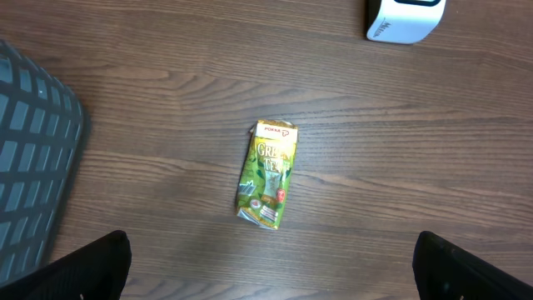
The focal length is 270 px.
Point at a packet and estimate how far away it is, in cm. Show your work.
Pixel: (267, 170)
Endpoints: (255, 223), (278, 121)
Span in the image = sqrt((278 - 255)^2 + (223 - 121)^2) = 105 px
Real span ≈ 13.2 cm
Distance from the camera = focal length * real span / span in the image = 270 * 13.2 / 105 = 33.9 cm
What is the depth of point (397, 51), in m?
0.418
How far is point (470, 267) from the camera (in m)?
0.069
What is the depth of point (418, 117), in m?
0.412
